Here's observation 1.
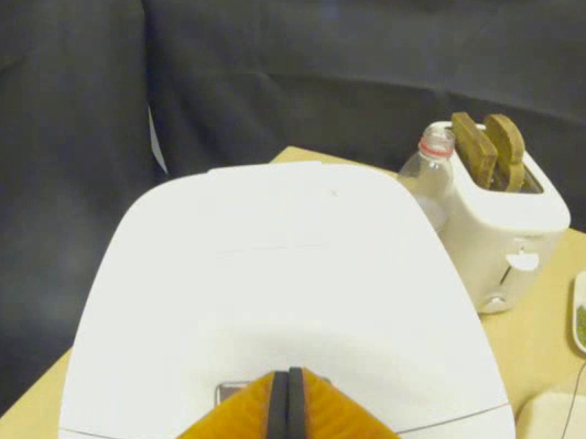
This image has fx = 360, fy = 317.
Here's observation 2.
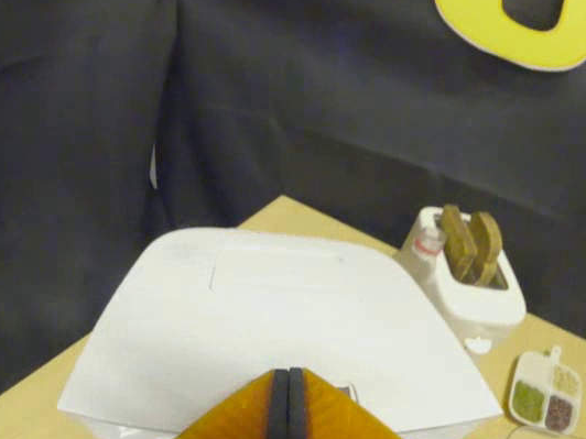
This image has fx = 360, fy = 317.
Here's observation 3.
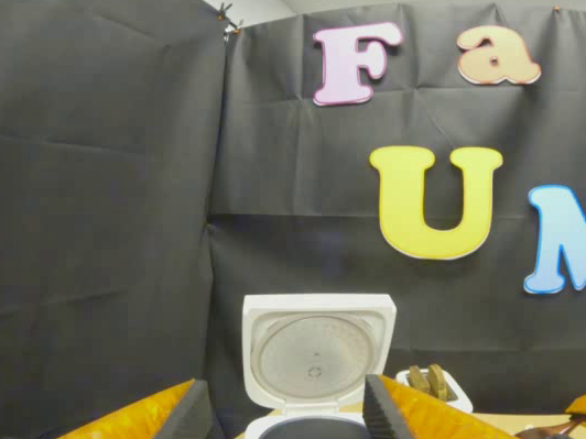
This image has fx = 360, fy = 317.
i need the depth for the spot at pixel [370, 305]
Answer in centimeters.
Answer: 54.4
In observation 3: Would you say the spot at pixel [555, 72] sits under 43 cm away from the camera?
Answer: No
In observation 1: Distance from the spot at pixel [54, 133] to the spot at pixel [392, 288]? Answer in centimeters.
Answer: 69.6
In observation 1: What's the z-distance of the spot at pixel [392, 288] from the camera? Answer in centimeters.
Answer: 20.2
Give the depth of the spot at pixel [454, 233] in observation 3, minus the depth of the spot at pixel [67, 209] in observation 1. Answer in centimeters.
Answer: 19.1
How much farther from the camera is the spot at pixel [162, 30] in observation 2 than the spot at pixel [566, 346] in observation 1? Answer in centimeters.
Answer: 32.1
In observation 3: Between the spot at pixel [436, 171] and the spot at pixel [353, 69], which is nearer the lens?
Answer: spot at pixel [436, 171]
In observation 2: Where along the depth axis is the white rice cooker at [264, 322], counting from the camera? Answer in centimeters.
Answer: 18.3
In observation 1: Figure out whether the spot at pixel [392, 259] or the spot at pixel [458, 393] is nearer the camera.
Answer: spot at pixel [458, 393]
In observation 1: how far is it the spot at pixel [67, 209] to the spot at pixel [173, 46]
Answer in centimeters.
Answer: 46.9
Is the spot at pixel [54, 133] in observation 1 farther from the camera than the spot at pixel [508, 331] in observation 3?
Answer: No
